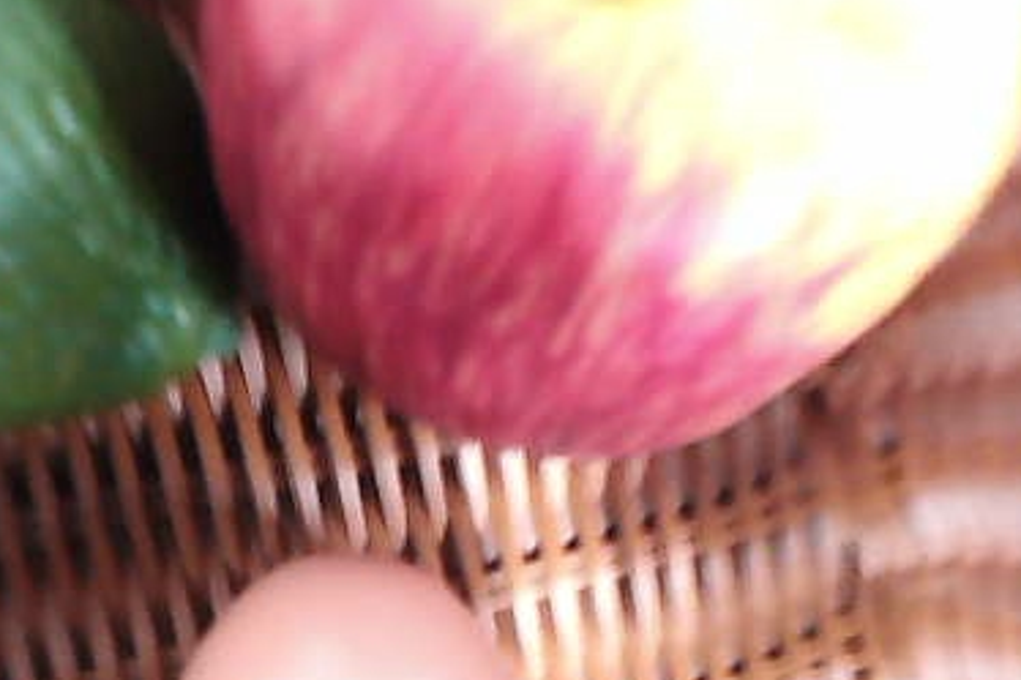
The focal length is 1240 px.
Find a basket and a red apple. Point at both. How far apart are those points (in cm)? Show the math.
Basket: pixel (935, 591), depth ≈ 15.0 cm
Red apple: pixel (593, 135), depth ≈ 8.4 cm
Difference across the image ≈ 6.3 cm
Depth difference = 15.0 - 8.4 = 6.6 cm
Distance = √(difference across the image² + depth difference²) = √(6.3² + 6.6²) = 9.1 cm
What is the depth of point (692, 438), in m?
0.113
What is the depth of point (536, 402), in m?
0.100
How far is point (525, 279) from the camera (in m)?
0.088
